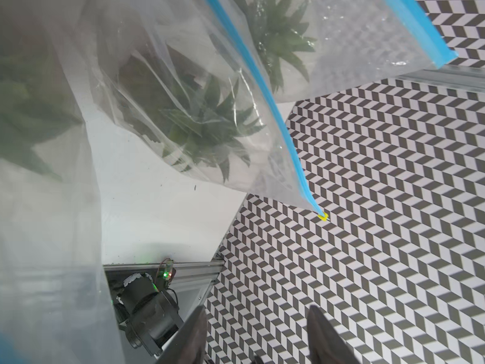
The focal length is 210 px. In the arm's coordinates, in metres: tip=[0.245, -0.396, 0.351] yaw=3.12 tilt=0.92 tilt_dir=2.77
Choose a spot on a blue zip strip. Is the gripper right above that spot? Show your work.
Blue zip strip: at (407, 9)
Where the gripper would land: (35, 116)
Error right in the picture ≈ 0.198 m
Error up in the picture ≈ 0.091 m
Picture right, in the arm's axes = (cos(yaw), sin(yaw)) = (cos(3.12), sin(3.12)) = (-1.000, 0.022)
Picture up, in the arm's axes = (-sin(yaw), cos(yaw)) = (-0.022, -1.000)
Move = error right · picture right + error up · picture up = 0.198 · (-1.000, 0.022) + 0.091 · (-0.022, -1.000) = (-0.200, -0.087) m
Goal = tip + move = (0.245, -0.396) + (-0.200, -0.087) = (0.045, -0.483) m
Distance to move = √((-0.200)² + (-0.087)²) = 0.218 m
Lined up (within 0.02 m)? 0.218 ≥ 0.02, so no
